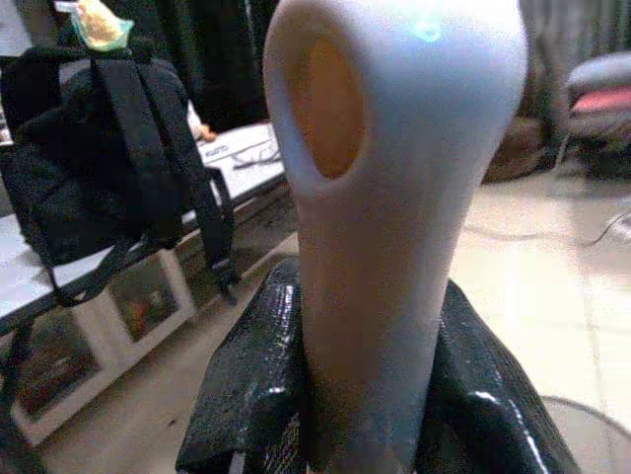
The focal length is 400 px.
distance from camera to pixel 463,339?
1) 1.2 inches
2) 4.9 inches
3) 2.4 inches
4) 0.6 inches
3
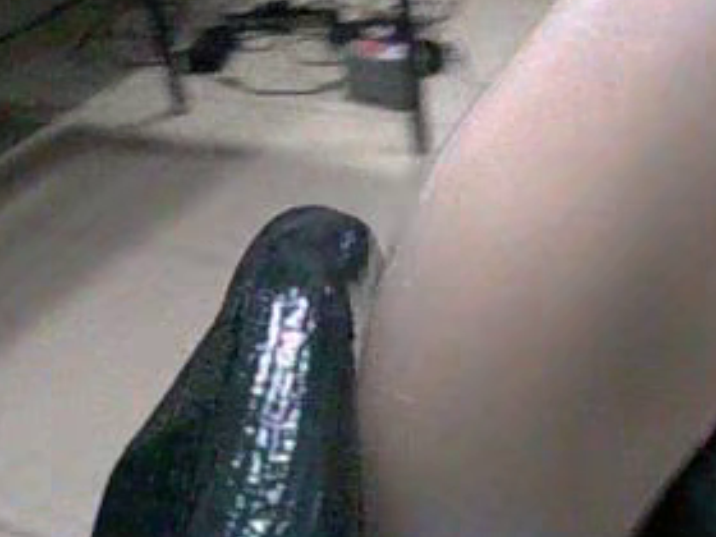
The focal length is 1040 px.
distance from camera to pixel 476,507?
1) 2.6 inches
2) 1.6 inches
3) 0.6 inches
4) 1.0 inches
1
